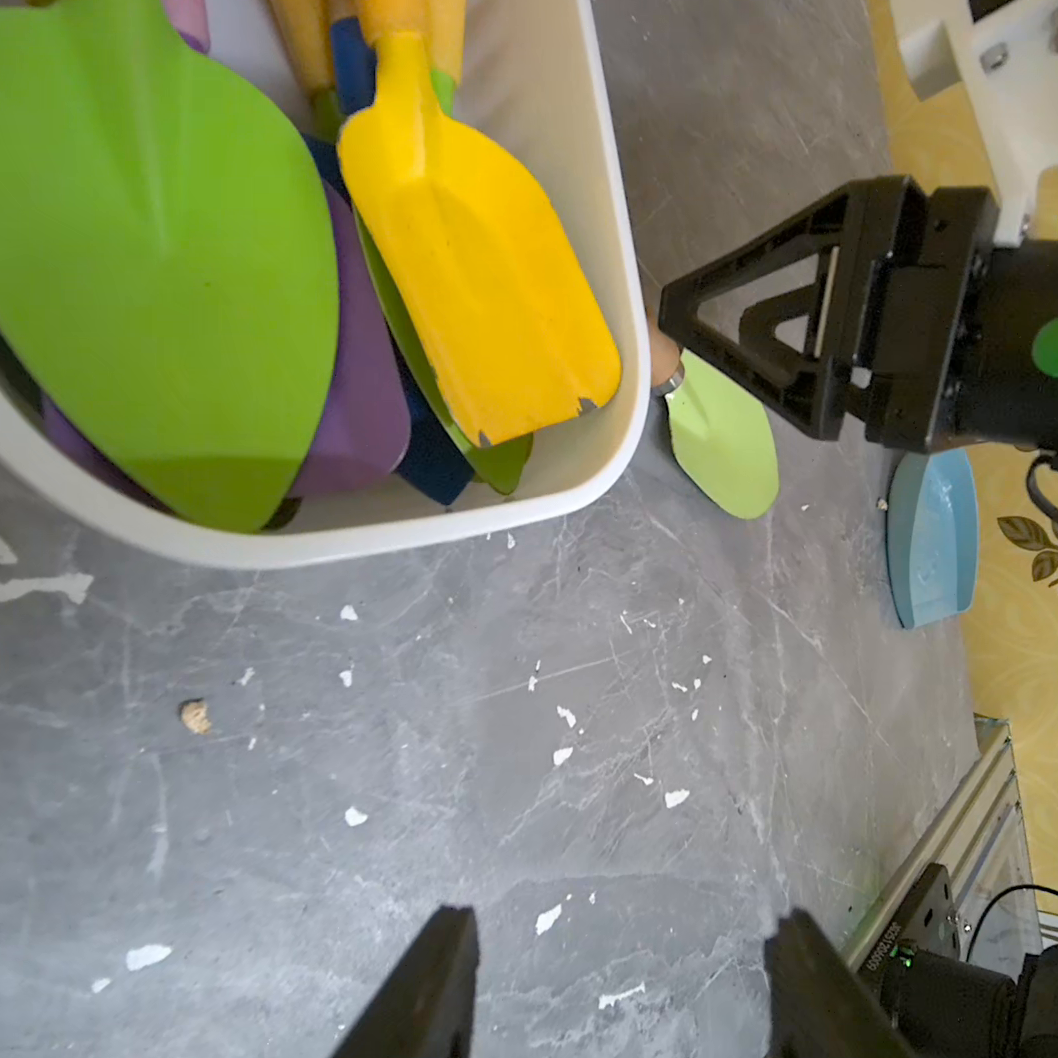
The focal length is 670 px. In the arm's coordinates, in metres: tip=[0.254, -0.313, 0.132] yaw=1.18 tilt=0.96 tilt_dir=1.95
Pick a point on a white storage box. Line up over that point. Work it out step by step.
White storage box: pixel (535, 78)
Where the gripper would land: (278, 815)
Gap right in the image ≈ 0.051 m
Gap up in the image ≈ 0.213 m
Image right, in the arm's axes = (cos(yaw), sin(yaw)) = (cos(1.18), sin(1.18)) = (0.381, 0.925)
Image up, in the arm's axes = (-sin(yaw), cos(yaw)) = (-0.925, 0.381)
Move = gap right × image right + gap up × image up = 0.051 × (0.381, 0.925) + 0.213 × (-0.925, 0.381) = (-0.178, 0.128) m
Goal = tip + move = (0.254, -0.313) + (-0.178, 0.128) = (0.076, -0.185) m
Distance to move = √((-0.178)² + 0.128²) = 0.219 m
Lined up to begin with (within 0.02 m)? 0.219 ≥ 0.02, so no
